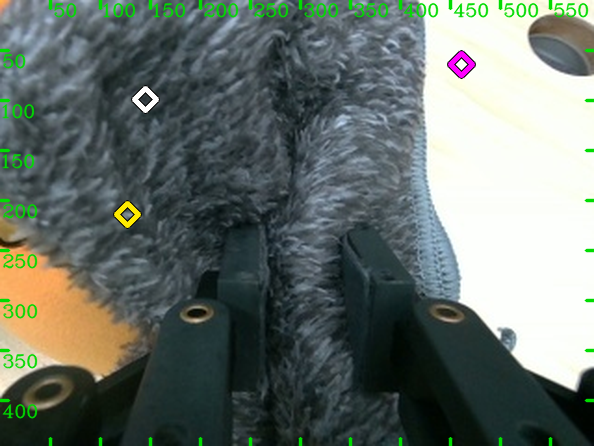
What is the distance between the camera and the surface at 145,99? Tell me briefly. Looks like 7.4 cm.
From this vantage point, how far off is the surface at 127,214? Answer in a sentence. It's about 7.6 cm away.
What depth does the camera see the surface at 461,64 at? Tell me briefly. 24.8 cm or so.
